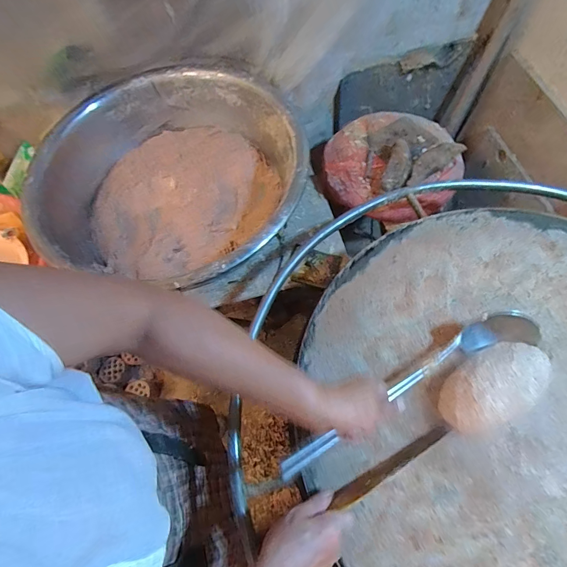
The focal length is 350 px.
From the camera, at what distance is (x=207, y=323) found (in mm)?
354

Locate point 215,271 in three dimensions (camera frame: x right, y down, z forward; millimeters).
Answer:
(-122, -21, 624)

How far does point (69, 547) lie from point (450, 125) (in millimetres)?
1316

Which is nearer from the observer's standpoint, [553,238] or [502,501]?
[502,501]

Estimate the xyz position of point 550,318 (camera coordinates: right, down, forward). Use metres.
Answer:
(0.390, 0.051, 0.510)

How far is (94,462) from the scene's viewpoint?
0.256 meters

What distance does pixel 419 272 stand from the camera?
0.560 meters

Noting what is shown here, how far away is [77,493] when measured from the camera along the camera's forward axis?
0.233m

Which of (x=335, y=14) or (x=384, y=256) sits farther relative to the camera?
(x=335, y=14)

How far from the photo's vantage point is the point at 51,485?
222 millimetres

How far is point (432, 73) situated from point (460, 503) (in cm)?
106.4

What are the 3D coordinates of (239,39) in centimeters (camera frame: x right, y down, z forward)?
(-10.9, -60.6, 86.6)

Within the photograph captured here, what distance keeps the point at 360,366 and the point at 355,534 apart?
202mm

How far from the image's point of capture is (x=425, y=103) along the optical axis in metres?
1.083

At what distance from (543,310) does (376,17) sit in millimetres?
688

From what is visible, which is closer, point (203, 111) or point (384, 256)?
point (384, 256)

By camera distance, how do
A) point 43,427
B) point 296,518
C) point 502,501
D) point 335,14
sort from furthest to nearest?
point 335,14 → point 502,501 → point 296,518 → point 43,427

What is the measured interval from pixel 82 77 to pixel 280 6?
0.531 metres

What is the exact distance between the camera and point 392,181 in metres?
0.773

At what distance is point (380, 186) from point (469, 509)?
0.605 m

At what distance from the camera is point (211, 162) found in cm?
92.4

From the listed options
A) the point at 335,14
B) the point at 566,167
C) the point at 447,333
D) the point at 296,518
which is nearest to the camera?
the point at 296,518

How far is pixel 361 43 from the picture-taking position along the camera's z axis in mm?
793
